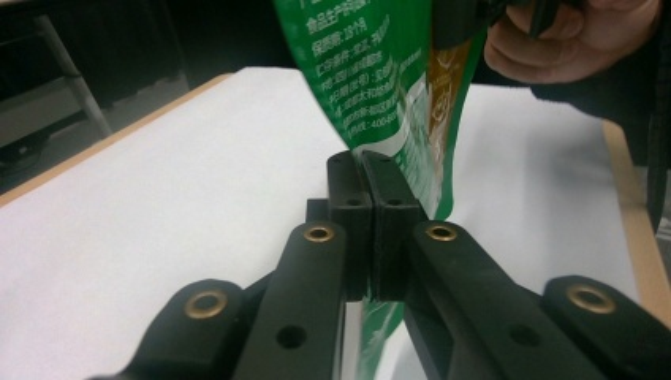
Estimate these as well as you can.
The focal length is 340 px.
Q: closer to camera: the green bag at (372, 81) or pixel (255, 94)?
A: The green bag at (372, 81).
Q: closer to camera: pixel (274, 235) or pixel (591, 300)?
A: Pixel (591, 300).
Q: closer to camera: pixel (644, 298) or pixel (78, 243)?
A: Pixel (644, 298).
